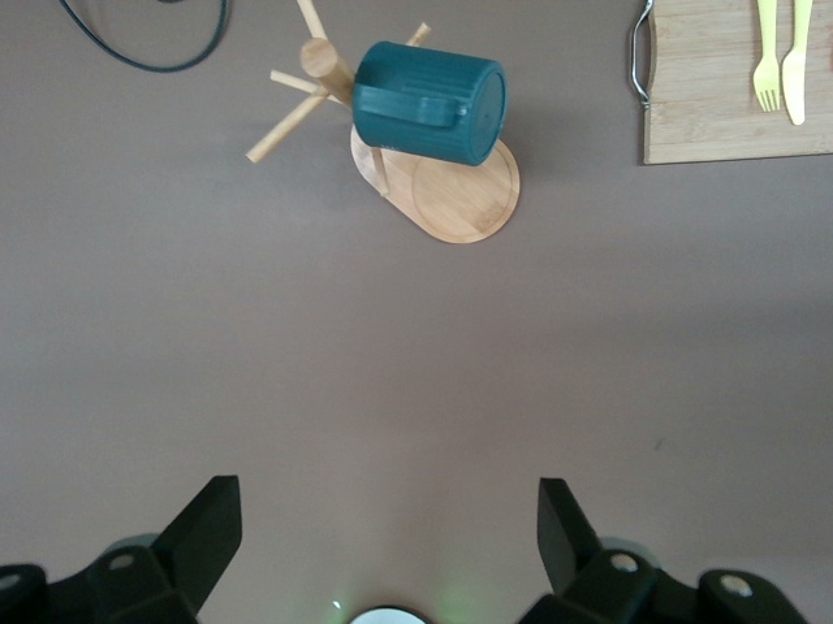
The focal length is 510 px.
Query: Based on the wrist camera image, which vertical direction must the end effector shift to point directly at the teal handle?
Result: Up
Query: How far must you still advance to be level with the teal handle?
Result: Approximately 20.2 centimeters
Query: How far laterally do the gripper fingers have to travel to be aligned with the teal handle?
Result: Right 0.8 centimeters
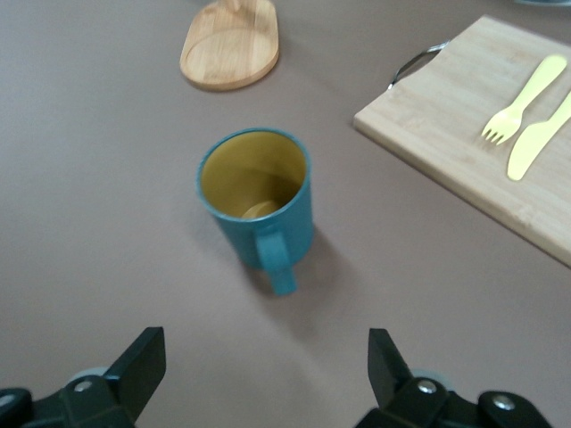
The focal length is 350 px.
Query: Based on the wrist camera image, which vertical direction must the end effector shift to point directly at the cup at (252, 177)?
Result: Up
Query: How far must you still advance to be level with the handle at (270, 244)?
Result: Approximately 6.5 centimeters
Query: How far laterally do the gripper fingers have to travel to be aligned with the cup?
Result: Left 2.1 centimeters
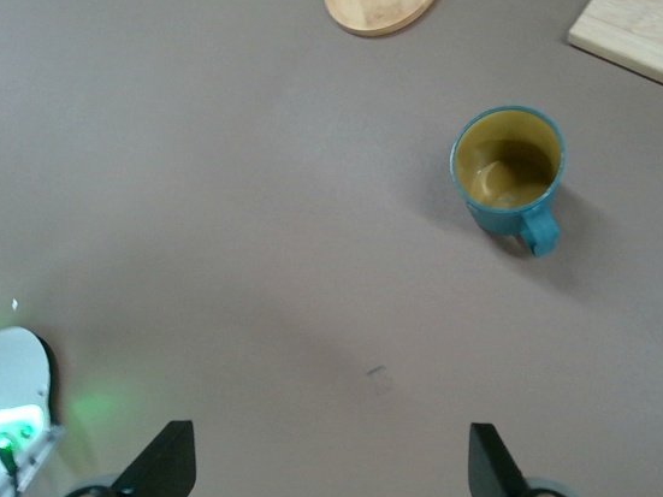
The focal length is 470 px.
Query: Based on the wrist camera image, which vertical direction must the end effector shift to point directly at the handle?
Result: Up
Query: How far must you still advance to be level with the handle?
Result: Approximately 18.5 centimeters
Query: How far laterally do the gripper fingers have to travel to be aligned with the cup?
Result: Right 14.3 centimeters
